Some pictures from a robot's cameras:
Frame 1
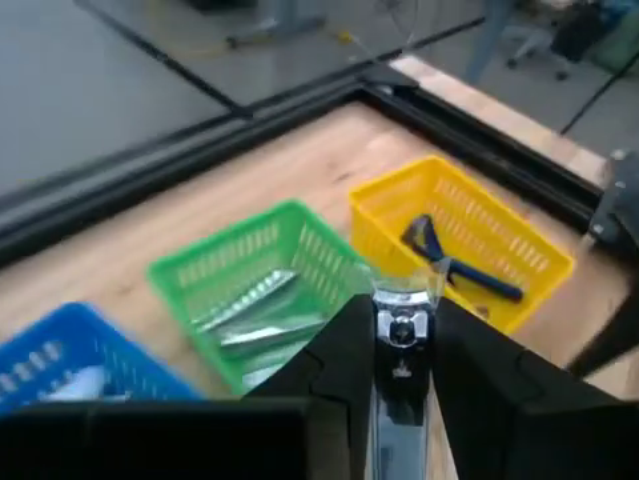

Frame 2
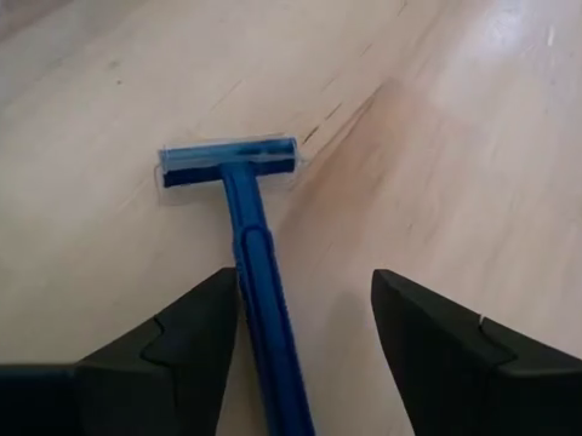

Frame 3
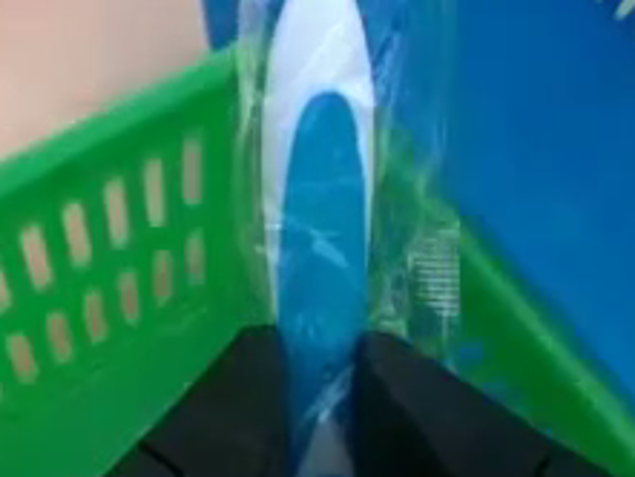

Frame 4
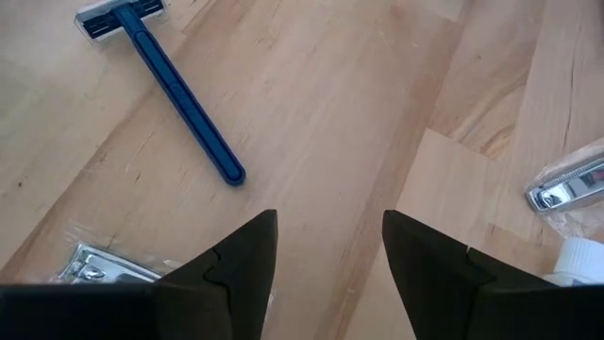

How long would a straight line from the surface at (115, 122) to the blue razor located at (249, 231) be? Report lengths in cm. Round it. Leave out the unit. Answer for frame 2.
5
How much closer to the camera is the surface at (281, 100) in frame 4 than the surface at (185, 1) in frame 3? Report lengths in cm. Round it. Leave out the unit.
5
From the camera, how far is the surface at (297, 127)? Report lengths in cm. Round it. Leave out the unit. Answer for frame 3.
11
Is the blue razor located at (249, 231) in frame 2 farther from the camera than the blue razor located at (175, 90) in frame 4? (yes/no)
No.
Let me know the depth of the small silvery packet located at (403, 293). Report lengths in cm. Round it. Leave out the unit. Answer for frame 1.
10
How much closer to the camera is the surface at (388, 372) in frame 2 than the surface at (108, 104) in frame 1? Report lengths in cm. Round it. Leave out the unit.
174
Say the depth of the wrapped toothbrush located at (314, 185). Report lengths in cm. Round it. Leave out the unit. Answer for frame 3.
11
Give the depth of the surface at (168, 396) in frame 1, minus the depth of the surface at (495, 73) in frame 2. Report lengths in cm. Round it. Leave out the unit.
6
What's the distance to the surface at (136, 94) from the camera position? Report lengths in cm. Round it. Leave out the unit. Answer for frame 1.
192
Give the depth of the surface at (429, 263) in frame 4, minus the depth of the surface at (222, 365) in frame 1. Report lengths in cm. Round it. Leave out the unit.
-15
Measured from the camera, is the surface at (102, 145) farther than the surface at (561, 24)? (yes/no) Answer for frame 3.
No.
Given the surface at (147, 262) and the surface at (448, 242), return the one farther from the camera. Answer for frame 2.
surface at (448, 242)
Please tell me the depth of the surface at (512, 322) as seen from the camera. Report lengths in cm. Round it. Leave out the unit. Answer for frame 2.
11
